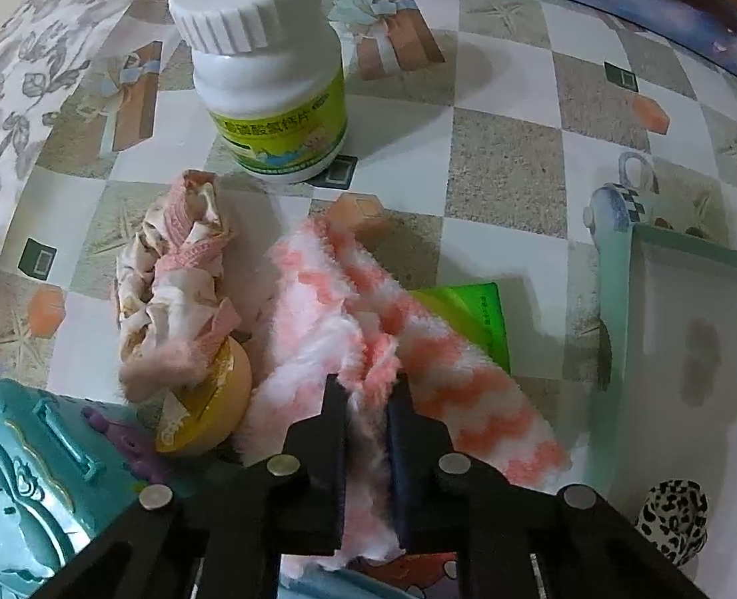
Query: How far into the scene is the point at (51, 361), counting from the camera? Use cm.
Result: 16.3
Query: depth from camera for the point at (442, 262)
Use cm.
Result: 17.4
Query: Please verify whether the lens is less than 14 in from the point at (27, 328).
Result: yes
